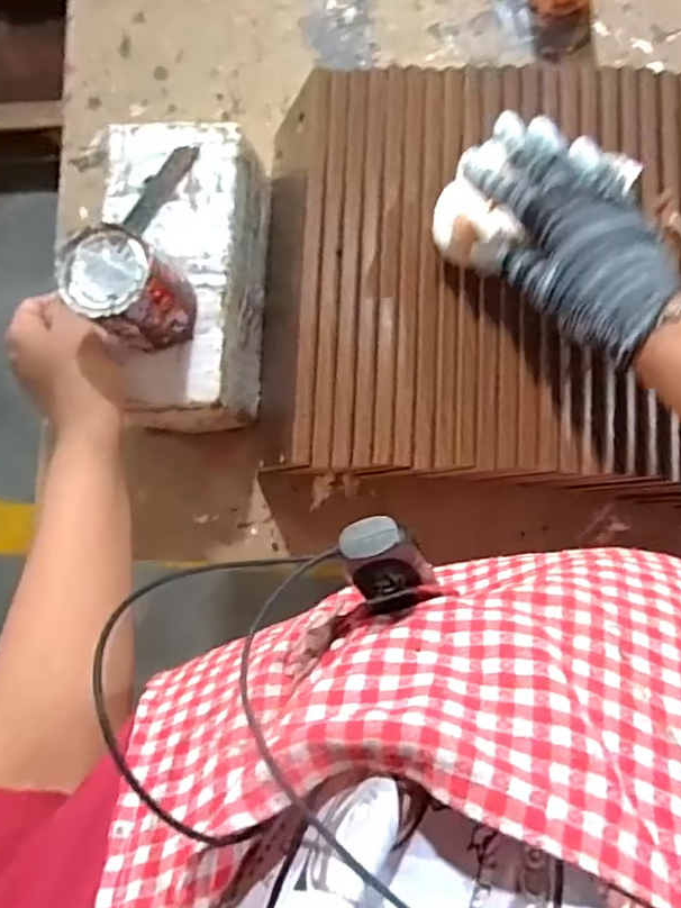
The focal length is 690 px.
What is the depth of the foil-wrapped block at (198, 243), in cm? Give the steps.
Edges: (184, 121), (184, 431)
Physical size: about 24.4 cm
Apparent size = 431 - 121 = 310 px
Depth = focal length * physical size / apparent size = 690 * 24.4 / 310 = 54.3 cm
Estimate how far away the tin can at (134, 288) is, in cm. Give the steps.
Edges: (61, 247), (194, 330)
Physical size: about 10.9 cm
Apparent size = sqrt((194 - 61)^2 + (330 - 247)^2) = 157 px
Depth = focal length * physical size / apparent size = 690 * 10.9 / 157 = 47.9 cm
